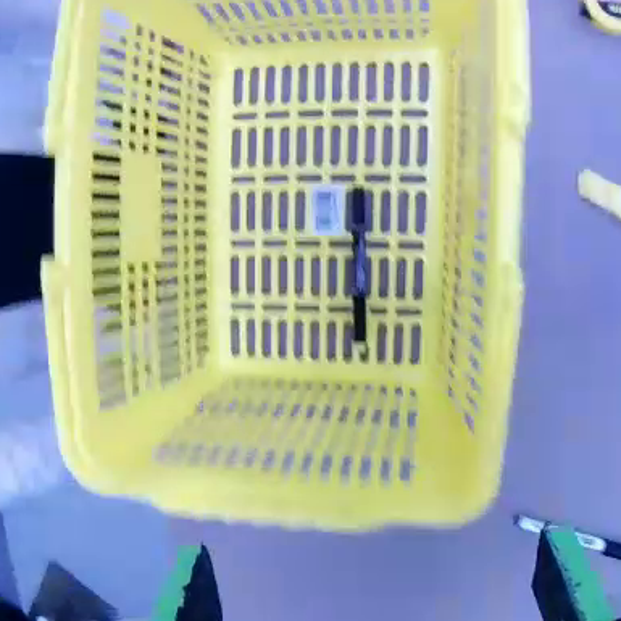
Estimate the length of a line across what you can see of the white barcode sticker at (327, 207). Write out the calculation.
True span ≈ 3.9 cm
Opposite edges: (327, 186), (327, 234)
Apparent span = 234 - 186 = 48 px
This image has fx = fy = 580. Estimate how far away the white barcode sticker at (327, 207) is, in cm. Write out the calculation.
Distance from the camera = focal length × true span / apparent span = 580 × 3.9 / 48 = 47.1 cm
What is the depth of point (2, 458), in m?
0.47
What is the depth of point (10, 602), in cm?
174.8
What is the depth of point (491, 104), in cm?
26.9
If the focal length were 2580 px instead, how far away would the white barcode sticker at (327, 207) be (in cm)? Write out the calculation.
Distance from the camera = focal length × true span / apparent span = 2580 × 3.9 / 48 = 209.6 cm
